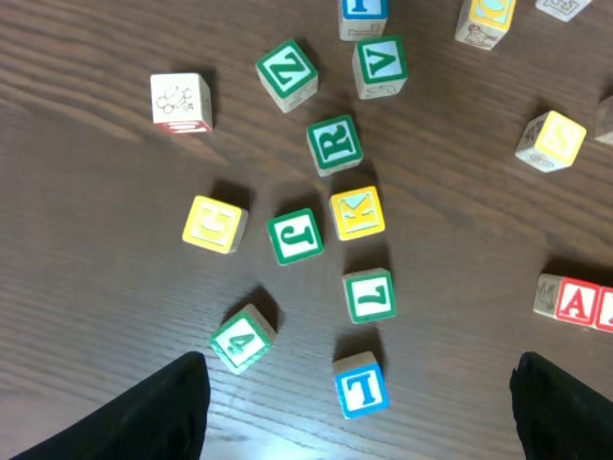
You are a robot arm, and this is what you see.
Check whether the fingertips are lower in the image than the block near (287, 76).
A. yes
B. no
A
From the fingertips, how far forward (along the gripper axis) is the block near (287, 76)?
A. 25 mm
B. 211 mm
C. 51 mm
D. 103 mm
B
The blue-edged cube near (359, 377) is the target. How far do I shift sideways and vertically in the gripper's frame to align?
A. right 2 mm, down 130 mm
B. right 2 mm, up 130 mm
A
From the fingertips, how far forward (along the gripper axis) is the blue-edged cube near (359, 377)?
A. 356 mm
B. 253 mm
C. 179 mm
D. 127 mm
D
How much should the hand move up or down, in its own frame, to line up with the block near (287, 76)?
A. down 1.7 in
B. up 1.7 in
B
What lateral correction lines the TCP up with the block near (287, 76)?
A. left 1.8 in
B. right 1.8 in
A
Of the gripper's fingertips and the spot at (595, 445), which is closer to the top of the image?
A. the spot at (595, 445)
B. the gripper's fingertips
B
